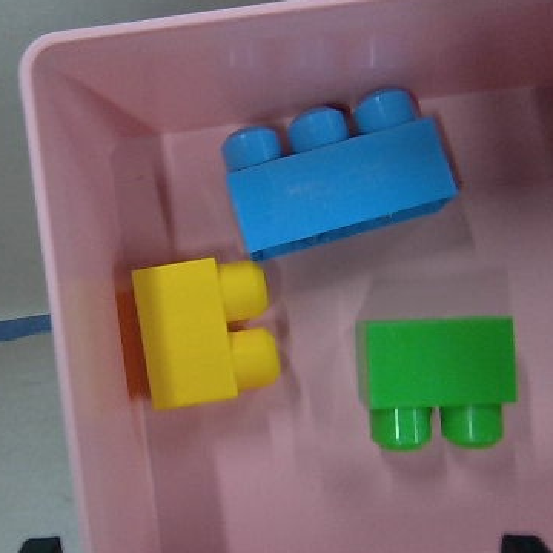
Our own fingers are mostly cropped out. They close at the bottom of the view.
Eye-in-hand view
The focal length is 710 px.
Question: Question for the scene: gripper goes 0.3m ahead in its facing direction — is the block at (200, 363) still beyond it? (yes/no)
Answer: No

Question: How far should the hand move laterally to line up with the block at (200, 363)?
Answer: Left 1.0in

